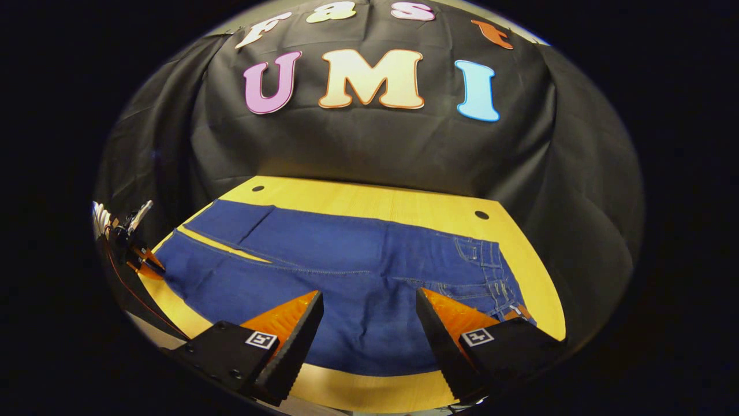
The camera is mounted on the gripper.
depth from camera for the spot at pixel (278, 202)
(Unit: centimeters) 49.9 cm
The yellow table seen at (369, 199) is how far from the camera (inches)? 22.0 in
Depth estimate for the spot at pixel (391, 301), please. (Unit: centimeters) 25.5 cm
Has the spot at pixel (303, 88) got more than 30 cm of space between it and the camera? yes
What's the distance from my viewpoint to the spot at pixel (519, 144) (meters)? 0.481 m
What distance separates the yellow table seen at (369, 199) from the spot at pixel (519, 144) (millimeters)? 628 mm
